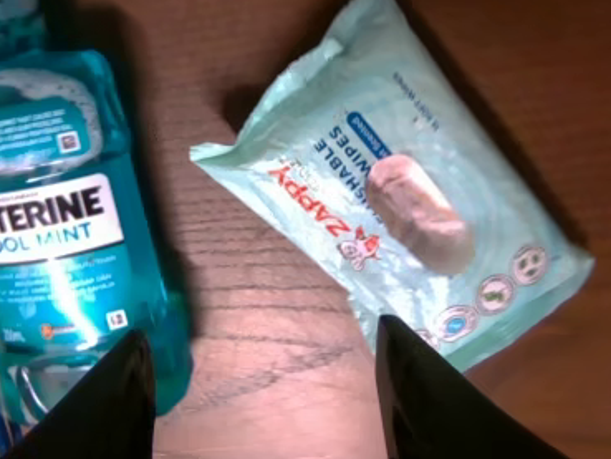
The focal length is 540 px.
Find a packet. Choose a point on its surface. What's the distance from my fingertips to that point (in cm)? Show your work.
Where the fingertips would meet: pixel (247, 368), depth: about 9.5 cm
Packet: pixel (365, 163), depth: about 16.6 cm
Forward = object depth - fingertip depth = 16.6 - 9.5 = 7.1 cm
Right of the fingertips: about 3.6 cm
Down from the fingertips: about -3.7 cm
Total distance = sqrt(forward^2 + right^2 + down^2) = sqrt(7.1^2 + 3.6^2 + (-3.7)^2) = 8.8 cm
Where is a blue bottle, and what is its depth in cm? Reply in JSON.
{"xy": [15, 131], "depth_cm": 16.3}
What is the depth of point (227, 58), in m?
0.192
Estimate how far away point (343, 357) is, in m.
0.218
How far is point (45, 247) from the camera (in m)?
0.176
